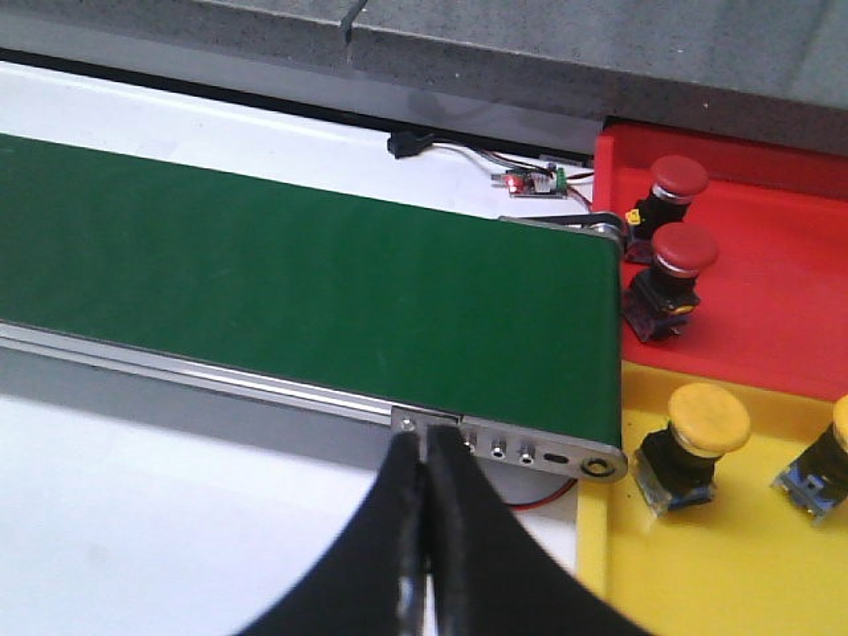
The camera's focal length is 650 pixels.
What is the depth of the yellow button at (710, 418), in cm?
30.3
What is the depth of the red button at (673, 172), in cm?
41.5
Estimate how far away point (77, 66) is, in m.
0.639
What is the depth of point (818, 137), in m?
0.496
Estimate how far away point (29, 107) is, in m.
0.595
